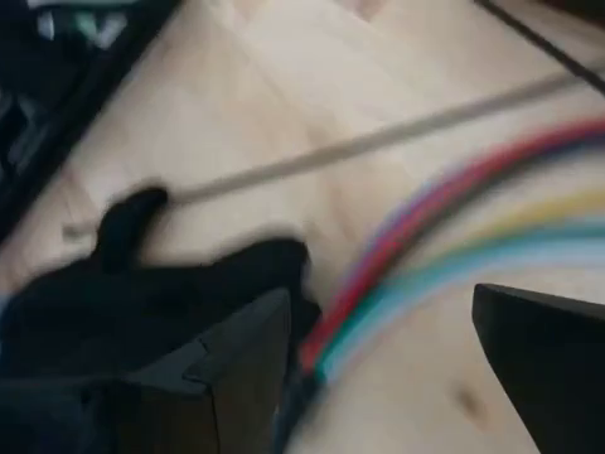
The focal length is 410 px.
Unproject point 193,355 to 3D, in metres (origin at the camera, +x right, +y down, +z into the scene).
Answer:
(-0.017, 0.021, 0.067)

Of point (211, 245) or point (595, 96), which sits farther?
point (211, 245)

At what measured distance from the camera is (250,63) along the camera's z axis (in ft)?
0.724

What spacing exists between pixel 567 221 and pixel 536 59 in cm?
6.5

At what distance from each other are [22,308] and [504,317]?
0.249 metres

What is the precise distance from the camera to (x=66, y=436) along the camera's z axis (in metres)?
0.037

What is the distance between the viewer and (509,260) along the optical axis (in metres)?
0.140

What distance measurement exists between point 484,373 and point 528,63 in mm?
119

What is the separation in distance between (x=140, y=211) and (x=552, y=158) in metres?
0.199

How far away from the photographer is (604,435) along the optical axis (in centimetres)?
6.0

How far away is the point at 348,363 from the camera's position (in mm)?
163

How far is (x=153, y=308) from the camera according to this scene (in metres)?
0.199

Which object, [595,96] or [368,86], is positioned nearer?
[595,96]

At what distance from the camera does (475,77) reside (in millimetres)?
159

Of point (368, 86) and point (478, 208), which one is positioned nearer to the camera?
point (478, 208)

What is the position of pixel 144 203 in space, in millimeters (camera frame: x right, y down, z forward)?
(-84, -12, 227)

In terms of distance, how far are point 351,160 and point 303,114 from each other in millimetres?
37

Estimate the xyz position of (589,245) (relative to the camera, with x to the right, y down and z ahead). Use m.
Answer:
(0.098, 0.006, 0.129)

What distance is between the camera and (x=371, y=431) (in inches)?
6.04

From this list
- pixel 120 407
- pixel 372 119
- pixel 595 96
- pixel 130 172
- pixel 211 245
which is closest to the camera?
pixel 120 407

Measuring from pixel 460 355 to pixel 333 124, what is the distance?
0.113m

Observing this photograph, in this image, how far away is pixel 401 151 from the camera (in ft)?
0.554

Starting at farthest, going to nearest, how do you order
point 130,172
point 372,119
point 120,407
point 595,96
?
point 130,172, point 372,119, point 595,96, point 120,407
